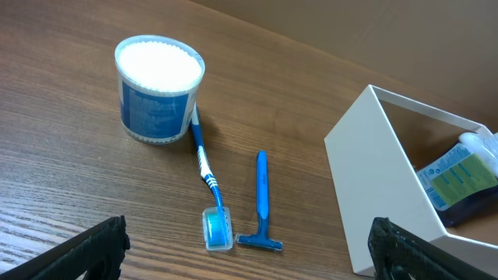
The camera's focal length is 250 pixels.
Operator: If someone pokes the left side of the blue razor at (258, 239) from the camera's perspective, does it slide farther or closer with respect to the white-lidded blue jar at (156, 101)?
Robot: Farther
Operator: Starting your eye at the blue razor at (258, 239) in the image and moving it to the white-lidded blue jar at (156, 101), does your gaze move left or right?
Robot: Left
Operator: If the robot must leave behind whichever item appears nearer the top of the photo, which of the white-lidded blue jar at (156, 101) or the blue toothbrush at (216, 221) does it take?
Robot: The blue toothbrush
Operator: Looking from the bottom of the picture upward, is the white-lidded blue jar at (156, 101) seen earlier than the blue razor at (258, 239)?
Robot: No
